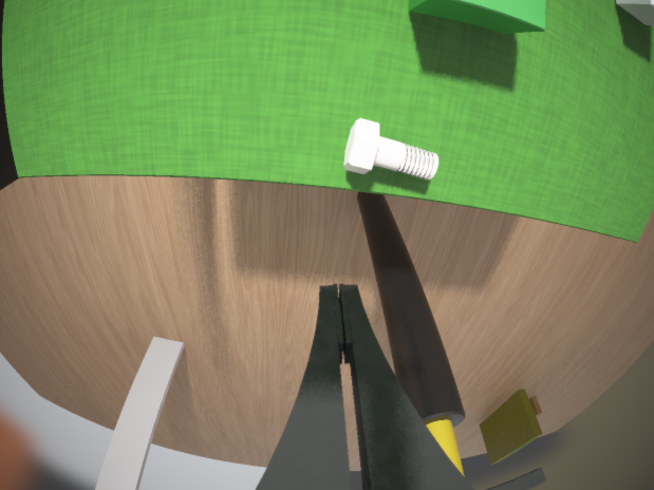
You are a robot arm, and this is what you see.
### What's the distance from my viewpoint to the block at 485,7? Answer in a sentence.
The block at 485,7 lies at roughly 3.2 inches from the camera.

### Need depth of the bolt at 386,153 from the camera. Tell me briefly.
The scene depth at the bolt at 386,153 is 5.5 inches.

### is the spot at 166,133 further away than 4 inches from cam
yes

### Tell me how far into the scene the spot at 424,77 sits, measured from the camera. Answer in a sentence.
The camera is separated from the spot at 424,77 by 5.3 inches.

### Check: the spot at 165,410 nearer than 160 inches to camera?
yes

